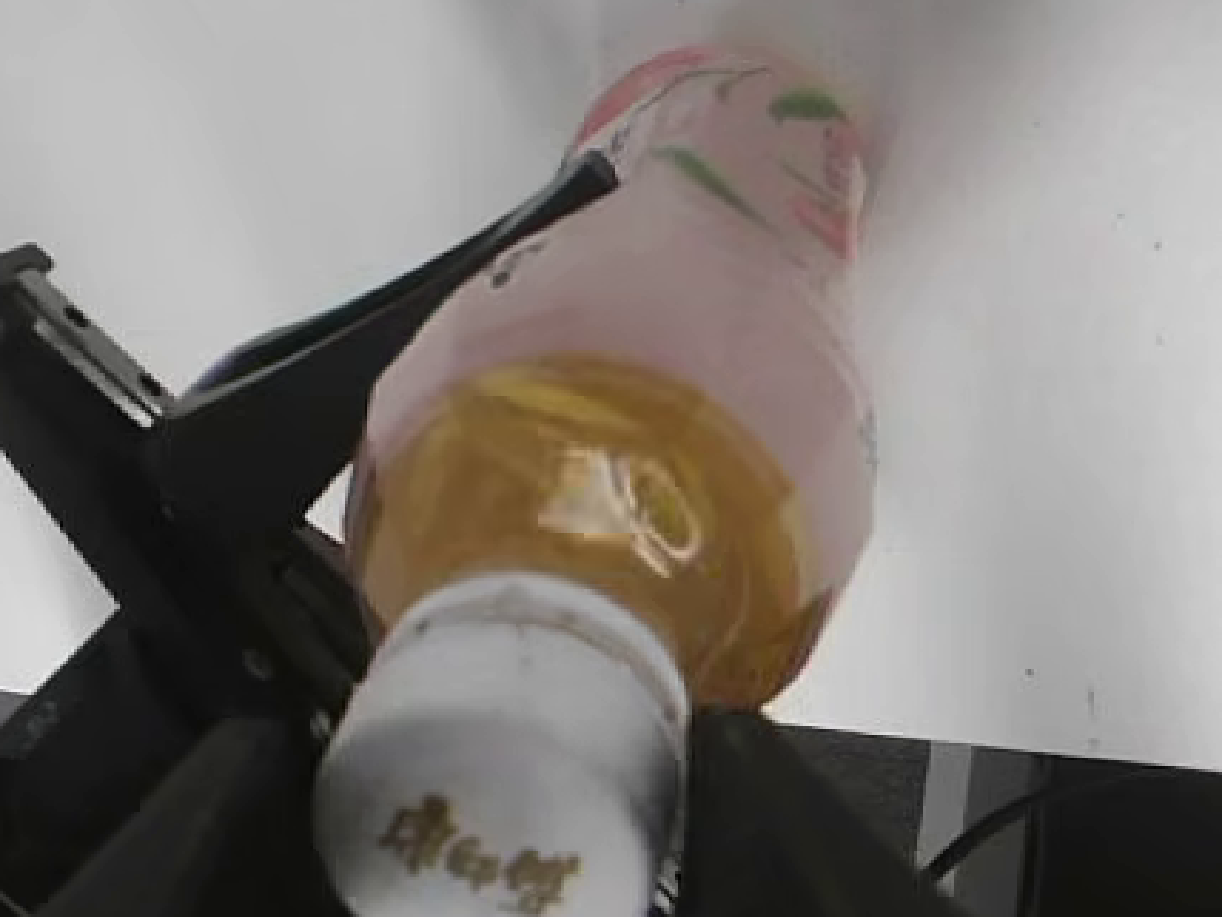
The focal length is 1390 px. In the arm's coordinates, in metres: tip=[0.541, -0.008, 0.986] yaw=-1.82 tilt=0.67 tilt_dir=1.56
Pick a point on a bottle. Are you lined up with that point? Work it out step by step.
Bottle: at (676, 434)
Spot straight below the gripper: (485, 819)
Gap right in the image ~ -0.003 m
Gap up in the image ~ 0.021 m
Image right, in the arm's axes = (cos(yaw), sin(yaw)) = (cos(-1.82), sin(-1.82)) = (-0.247, -0.969)
Image up, in the arm's axes = (-sin(yaw), cos(yaw)) = (0.969, -0.247)
Move = gap right * image right + gap up * image up = -0.003 * (-0.247, -0.969) + 0.021 * (0.969, -0.247) = (0.021, -0.002) m
Goal = tip + move = (0.541, -0.008) + (0.021, -0.002) = (0.562, -0.010) m
Length of the move = sqrt(0.021**2 + (-0.002)**2) = 0.021 m
Lined up (within 0.02 m)? 0.021 >= 0.02, so no
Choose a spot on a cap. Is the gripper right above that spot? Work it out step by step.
Cap: at (502, 801)
Spot straight below the gripper: (485, 819)
Gap right in the image ~ 0.006 m
Gap up in the image ~ 0.010 m
Image right, in the arm's axes = (cos(yaw), sin(yaw)) = (cos(-1.82), sin(-1.82)) = (-0.247, -0.969)
Image up, in the arm's axes = (-sin(yaw), cos(yaw)) = (0.969, -0.247)
Move = gap right * image right + gap up * image up = 0.006 * (-0.247, -0.969) + 0.010 * (0.969, -0.247) = (0.008, -0.008) m
Goal = tip + move = (0.541, -0.008) + (0.008, -0.008) = (0.549, -0.016) m
Length of the move = sqrt(0.008**2 + (-0.008)**2) = 0.011 m
Lined up (within 0.02 m)? 0.011 < 0.02, so yes
